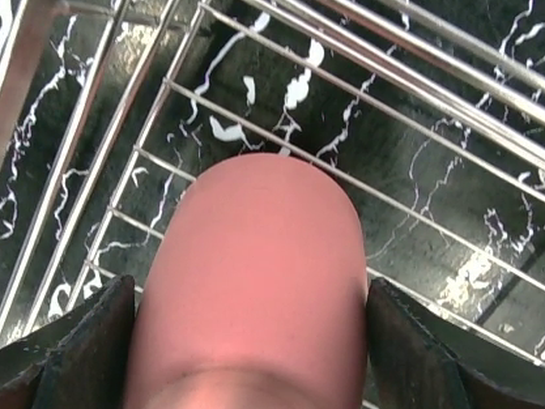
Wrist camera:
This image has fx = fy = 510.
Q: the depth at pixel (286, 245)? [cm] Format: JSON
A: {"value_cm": 12.9}
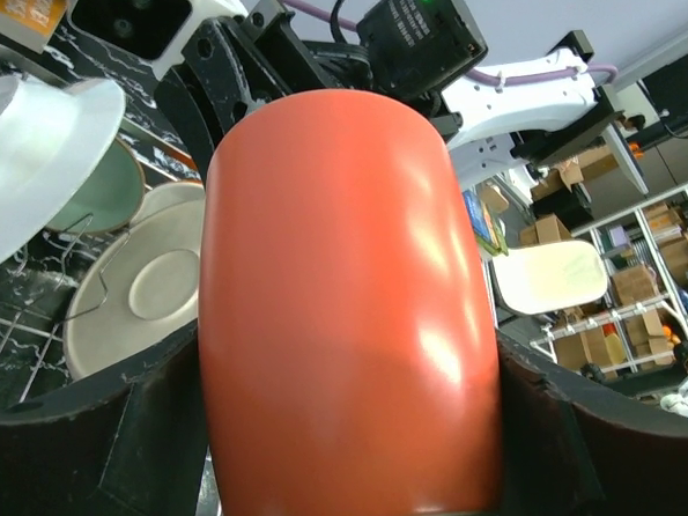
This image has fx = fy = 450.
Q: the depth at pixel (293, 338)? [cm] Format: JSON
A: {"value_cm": 8.8}
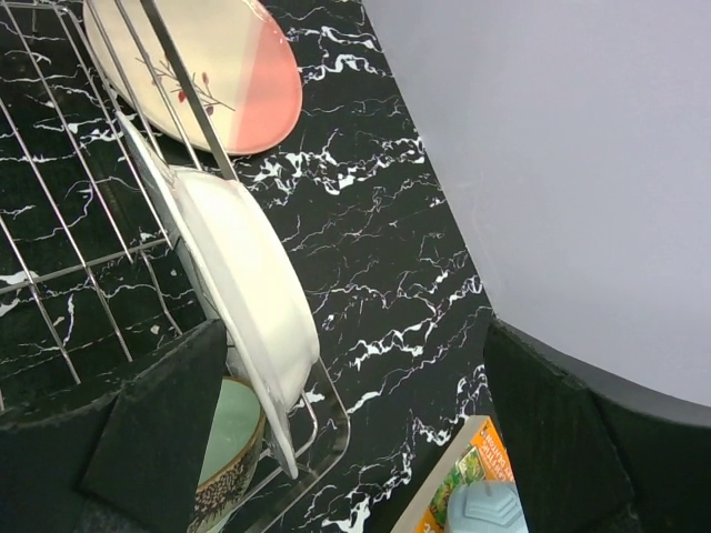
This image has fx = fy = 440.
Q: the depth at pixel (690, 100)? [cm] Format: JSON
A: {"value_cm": 41.9}
